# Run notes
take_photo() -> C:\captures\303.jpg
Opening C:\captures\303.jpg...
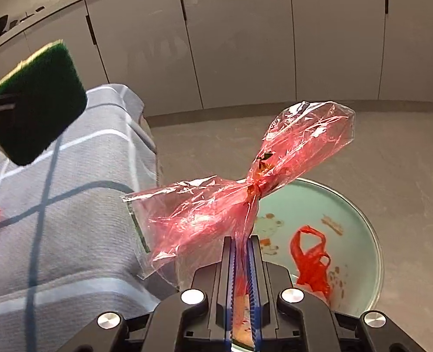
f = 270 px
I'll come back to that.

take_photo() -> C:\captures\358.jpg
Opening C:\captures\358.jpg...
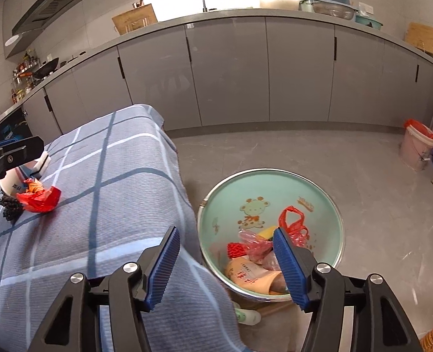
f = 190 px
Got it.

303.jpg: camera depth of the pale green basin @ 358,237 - 28 cm.
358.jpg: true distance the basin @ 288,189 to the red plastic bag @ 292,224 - 7 cm.
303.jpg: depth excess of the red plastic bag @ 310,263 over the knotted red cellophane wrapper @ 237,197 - 23 cm.
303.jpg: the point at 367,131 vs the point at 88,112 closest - The point at 88,112.
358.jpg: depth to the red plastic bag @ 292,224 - 35 cm.
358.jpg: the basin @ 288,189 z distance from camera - 34 cm.
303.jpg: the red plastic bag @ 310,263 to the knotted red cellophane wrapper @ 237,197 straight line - 28 cm.
